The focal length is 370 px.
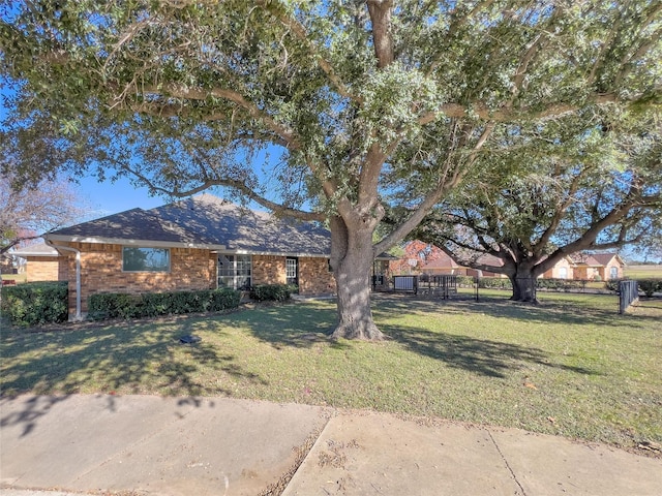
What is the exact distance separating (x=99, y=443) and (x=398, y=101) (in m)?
5.69

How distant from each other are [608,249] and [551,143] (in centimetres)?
1296

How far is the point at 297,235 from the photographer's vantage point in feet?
67.2

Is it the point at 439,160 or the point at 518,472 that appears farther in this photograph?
the point at 439,160

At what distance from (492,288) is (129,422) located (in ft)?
112

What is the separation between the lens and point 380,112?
5973mm

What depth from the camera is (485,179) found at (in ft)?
31.3

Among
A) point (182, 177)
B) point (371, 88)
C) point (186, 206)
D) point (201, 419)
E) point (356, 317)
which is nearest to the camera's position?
point (201, 419)

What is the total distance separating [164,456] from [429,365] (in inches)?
165

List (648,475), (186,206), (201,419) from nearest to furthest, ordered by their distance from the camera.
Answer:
(648,475) < (201,419) < (186,206)

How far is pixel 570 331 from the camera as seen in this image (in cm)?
970

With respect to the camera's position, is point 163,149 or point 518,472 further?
point 163,149

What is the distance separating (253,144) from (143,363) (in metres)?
5.29

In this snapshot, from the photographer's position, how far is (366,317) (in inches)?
326

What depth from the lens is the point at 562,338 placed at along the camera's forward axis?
8672 mm

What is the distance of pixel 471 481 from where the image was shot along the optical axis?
296cm

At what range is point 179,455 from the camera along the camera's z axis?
341cm

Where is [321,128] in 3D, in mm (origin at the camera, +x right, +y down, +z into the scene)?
(-193, -2345, 7180)

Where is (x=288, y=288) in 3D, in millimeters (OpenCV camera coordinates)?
(-1978, 1883, 16859)

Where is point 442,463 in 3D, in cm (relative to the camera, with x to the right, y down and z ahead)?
(98, 190, 322)

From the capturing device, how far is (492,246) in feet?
68.4

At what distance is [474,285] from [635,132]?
2648 cm

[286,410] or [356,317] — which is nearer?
[286,410]
